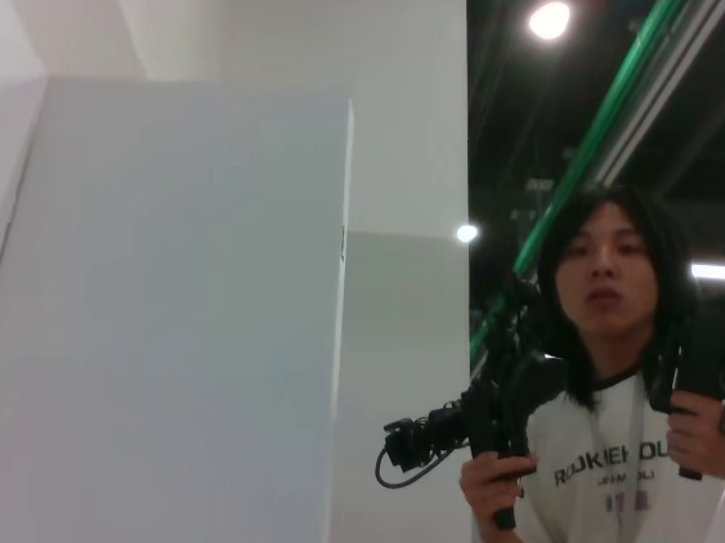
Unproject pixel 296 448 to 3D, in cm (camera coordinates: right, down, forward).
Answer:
(-6.9, 18.7, 82.4)

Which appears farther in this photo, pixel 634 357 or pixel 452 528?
pixel 452 528

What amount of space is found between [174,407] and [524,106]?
4.633m

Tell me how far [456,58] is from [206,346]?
1815 millimetres

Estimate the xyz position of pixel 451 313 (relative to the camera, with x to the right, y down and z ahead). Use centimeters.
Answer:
(23.8, 11.3, 211.1)

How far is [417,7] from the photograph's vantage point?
253.8 centimetres

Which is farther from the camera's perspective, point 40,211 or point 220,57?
point 220,57

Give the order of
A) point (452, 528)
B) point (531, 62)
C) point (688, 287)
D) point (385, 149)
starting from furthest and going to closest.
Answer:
point (531, 62) → point (385, 149) → point (452, 528) → point (688, 287)

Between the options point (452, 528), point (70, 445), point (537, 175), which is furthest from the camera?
point (537, 175)

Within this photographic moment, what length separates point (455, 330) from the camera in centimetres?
209.3

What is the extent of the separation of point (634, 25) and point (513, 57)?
0.697m

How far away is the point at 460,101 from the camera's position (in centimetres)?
238.7

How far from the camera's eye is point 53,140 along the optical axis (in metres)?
0.974

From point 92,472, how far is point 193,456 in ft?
0.339

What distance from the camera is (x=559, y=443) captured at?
1.113 m

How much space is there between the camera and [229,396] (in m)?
0.842

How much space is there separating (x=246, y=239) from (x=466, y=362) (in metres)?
1.238

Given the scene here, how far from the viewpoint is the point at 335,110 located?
102.4cm

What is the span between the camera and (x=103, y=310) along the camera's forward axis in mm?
877

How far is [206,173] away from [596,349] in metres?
0.591

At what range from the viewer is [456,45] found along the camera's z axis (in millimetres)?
2481

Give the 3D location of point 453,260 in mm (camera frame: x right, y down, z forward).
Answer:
(251, -30, 2168)

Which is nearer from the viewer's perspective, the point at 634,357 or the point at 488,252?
the point at 634,357
